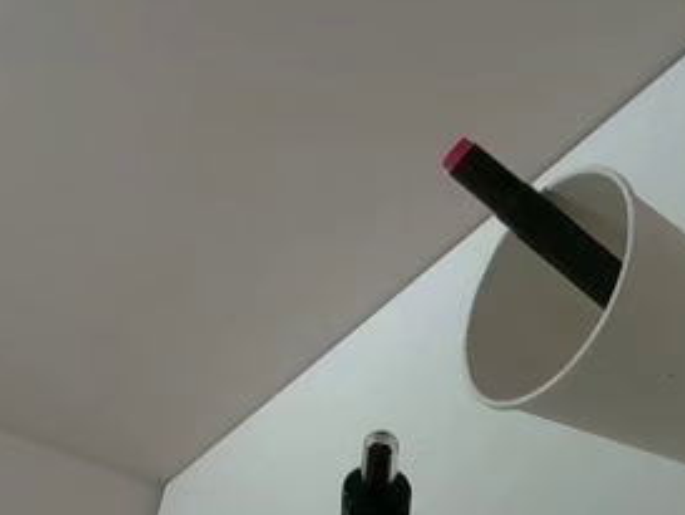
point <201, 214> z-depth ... 67.0 centimeters
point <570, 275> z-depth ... 34.0 centimeters
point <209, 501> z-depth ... 87.2 centimeters
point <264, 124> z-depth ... 59.3 centimeters
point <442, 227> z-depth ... 64.3 centimeters
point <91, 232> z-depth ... 70.2 centimeters
